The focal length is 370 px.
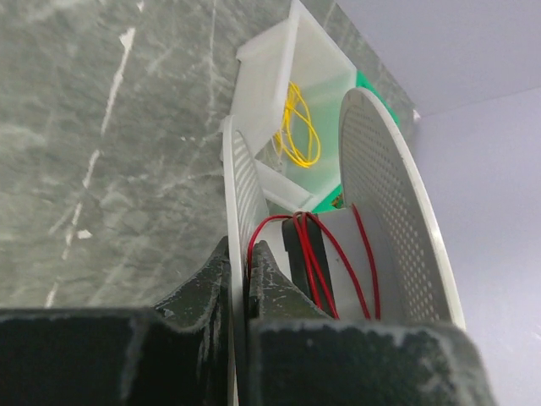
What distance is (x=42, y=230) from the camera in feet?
0.78

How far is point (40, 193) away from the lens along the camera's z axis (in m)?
0.24

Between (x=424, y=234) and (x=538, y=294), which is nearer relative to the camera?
(x=424, y=234)

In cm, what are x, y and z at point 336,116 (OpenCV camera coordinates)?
(7.4, -9.8, 41.4)

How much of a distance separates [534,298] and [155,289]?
2.028 ft

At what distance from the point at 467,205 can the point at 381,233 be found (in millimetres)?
649

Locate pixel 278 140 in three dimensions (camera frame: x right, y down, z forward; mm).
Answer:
(8, -67, 395)

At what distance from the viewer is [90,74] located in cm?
27.2

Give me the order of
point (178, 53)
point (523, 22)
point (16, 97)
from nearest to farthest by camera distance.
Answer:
point (16, 97) < point (178, 53) < point (523, 22)

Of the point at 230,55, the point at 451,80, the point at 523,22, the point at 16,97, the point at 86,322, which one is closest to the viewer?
the point at 86,322

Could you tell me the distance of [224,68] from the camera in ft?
1.24

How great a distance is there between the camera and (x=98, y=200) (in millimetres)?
268

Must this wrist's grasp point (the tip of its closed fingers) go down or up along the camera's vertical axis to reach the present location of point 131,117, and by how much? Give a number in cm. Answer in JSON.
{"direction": "up", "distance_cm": 8.8}

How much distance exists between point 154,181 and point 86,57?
0.348ft

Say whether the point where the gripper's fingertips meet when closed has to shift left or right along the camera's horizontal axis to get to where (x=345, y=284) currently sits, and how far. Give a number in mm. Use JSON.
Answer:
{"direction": "right", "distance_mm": 43}

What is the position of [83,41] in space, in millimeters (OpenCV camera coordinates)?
(-141, -122, 271)

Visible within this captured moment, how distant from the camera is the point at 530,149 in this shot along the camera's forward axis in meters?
0.68

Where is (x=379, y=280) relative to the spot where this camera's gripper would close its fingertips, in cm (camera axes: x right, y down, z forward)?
(5.7, 1.6, 1.4)

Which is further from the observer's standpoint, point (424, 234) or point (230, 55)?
point (230, 55)

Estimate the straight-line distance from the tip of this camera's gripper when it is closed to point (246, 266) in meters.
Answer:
0.03

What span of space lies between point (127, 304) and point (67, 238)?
6.7cm

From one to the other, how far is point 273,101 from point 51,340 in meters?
0.30

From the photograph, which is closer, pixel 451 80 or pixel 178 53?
pixel 178 53

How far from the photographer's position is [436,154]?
0.79 metres

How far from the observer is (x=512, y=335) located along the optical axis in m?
0.60

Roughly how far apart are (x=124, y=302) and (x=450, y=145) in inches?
28.78

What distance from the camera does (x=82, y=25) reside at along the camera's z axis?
10.68 inches
